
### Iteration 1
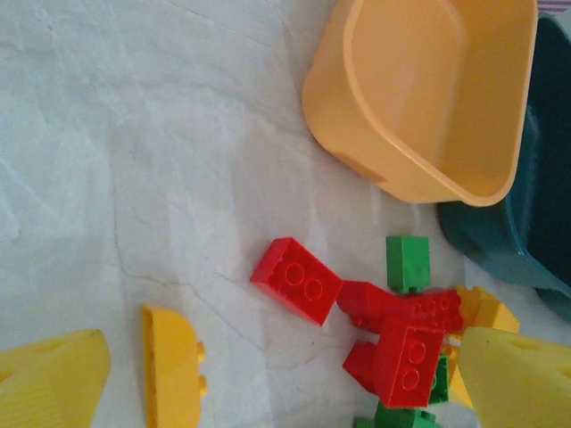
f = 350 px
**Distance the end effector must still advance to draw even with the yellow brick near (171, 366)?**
Approx. 0.042 meters.

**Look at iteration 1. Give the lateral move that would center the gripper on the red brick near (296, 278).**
Approximately 0.009 meters right.


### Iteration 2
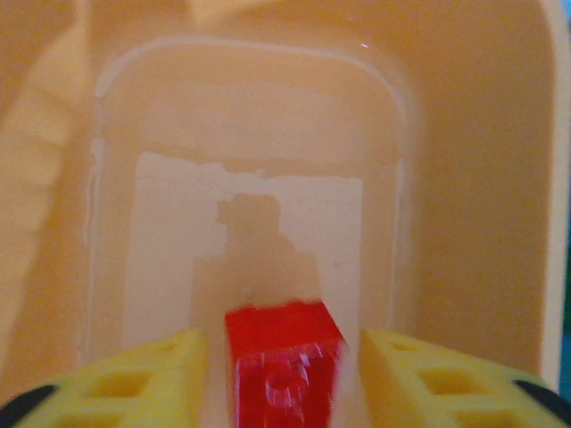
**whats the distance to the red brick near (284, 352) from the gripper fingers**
Around 0.011 meters to the red brick near (284, 352).

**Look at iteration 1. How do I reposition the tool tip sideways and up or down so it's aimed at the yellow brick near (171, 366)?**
Adjust 0.049 meters left and 0.056 meters down.


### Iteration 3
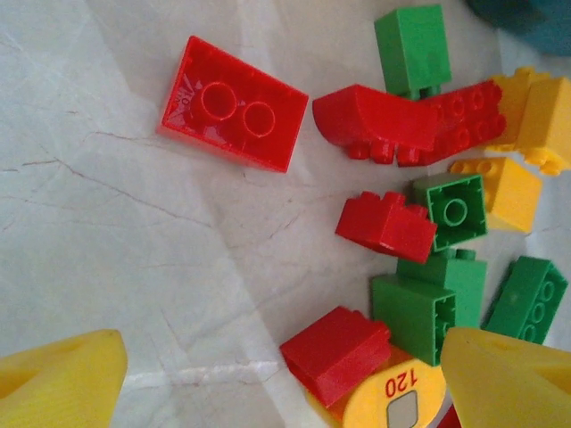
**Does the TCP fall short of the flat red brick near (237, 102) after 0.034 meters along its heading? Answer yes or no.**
Yes

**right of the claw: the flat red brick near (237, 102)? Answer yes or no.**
No


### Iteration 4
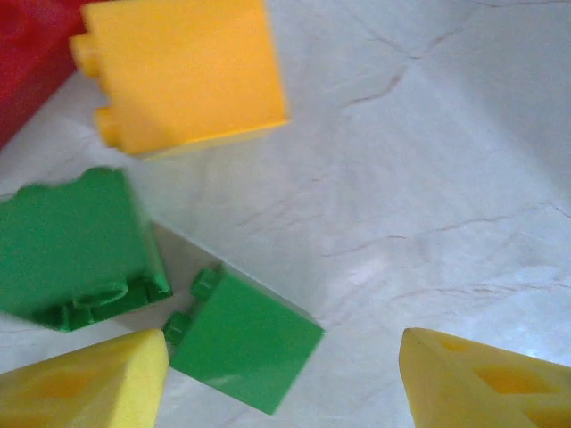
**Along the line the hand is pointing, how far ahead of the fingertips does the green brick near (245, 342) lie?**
0.008 meters ahead.


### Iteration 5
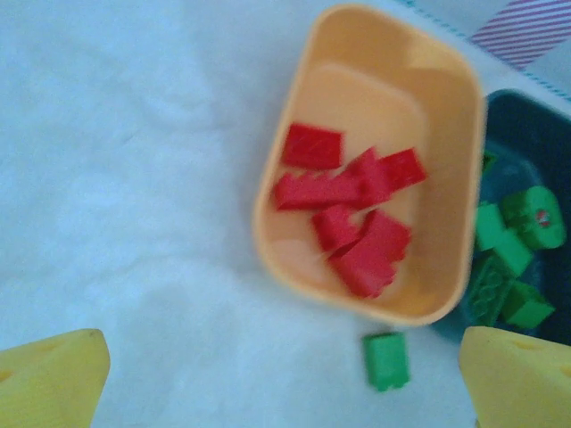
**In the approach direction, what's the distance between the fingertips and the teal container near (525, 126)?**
Still 0.288 meters.

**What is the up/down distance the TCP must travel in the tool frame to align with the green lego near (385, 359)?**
Nudge it 0.155 meters down.

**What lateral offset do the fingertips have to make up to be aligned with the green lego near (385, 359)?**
Best guess: 0.084 meters right.

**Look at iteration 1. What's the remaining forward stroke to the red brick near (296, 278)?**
Close to 0.099 meters.

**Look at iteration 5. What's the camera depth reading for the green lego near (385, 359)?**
Close to 0.280 meters.

